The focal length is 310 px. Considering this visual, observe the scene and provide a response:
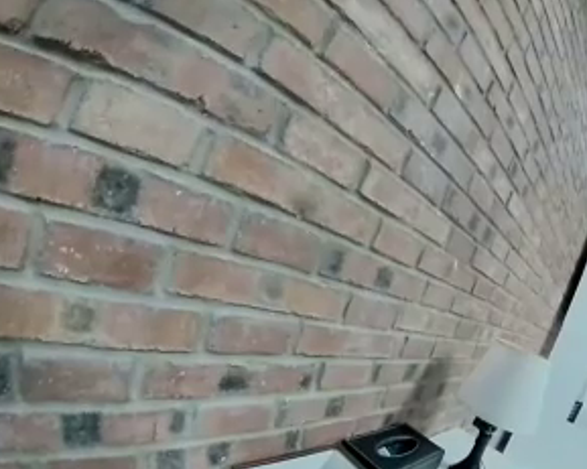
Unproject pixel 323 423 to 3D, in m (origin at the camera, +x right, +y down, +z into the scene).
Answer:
(0.030, 0.319, 0.474)

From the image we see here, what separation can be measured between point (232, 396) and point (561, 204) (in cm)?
122.9

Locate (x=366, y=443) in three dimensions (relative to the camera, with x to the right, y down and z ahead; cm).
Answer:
(10.9, 39.4, 49.1)

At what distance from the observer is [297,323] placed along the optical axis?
0.419 meters

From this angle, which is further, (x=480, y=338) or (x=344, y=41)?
(x=480, y=338)

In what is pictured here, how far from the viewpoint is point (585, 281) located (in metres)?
1.141

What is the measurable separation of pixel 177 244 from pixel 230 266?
0.202ft

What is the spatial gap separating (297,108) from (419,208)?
25.6cm

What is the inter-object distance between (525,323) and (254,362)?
3.678ft

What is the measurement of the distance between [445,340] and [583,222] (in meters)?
1.280

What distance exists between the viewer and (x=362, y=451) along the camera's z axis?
0.460 m

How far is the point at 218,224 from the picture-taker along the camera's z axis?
0.350m

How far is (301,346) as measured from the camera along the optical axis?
42.7 centimetres

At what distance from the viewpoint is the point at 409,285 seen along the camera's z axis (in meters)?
0.520

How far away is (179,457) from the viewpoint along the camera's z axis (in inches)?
13.96

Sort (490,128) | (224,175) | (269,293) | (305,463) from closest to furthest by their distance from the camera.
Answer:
(224,175) → (269,293) → (305,463) → (490,128)

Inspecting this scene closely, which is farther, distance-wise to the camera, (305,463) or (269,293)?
(305,463)

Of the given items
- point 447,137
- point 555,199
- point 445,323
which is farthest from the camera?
point 555,199

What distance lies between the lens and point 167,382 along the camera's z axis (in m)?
0.343

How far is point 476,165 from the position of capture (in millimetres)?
549

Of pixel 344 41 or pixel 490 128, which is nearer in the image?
pixel 344 41

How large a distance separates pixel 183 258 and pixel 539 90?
84.9 centimetres

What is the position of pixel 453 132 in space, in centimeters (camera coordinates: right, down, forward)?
(26.1, -19.3, 49.6)
